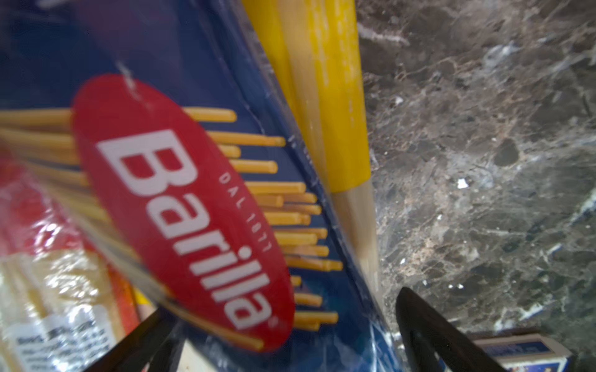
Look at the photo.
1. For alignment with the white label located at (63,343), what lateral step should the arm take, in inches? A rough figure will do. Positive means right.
-4
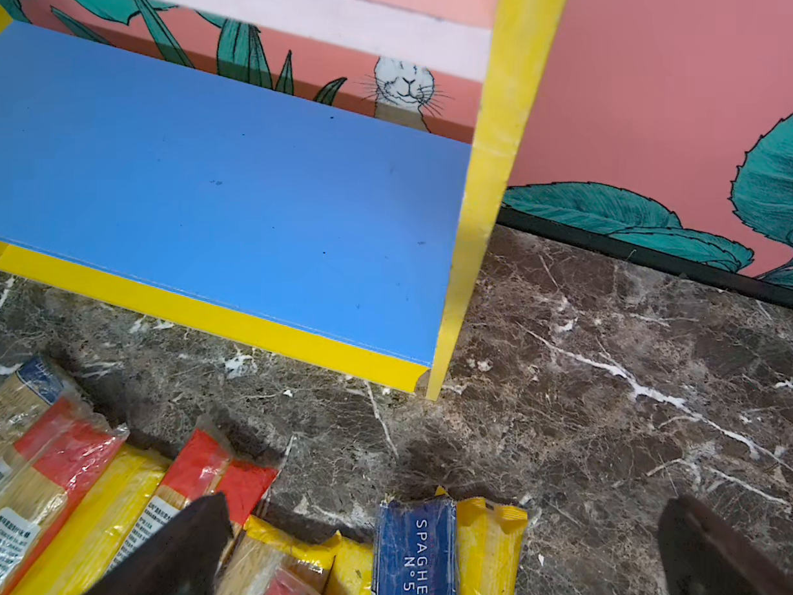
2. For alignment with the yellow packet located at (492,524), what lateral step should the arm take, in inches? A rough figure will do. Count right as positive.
+2
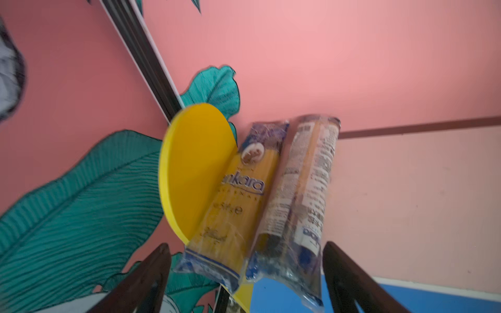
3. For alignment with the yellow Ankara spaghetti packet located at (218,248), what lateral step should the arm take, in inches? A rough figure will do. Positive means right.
-1
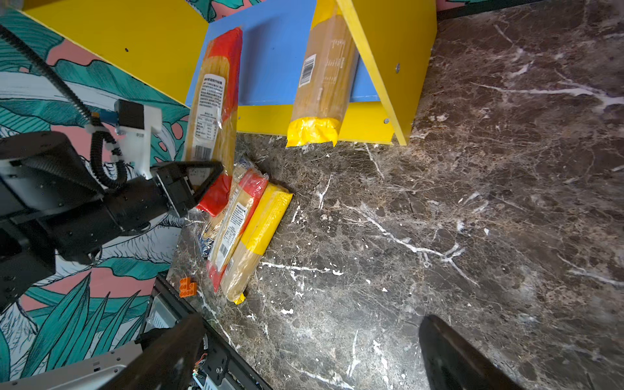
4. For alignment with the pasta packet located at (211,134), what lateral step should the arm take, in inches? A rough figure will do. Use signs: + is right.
-6
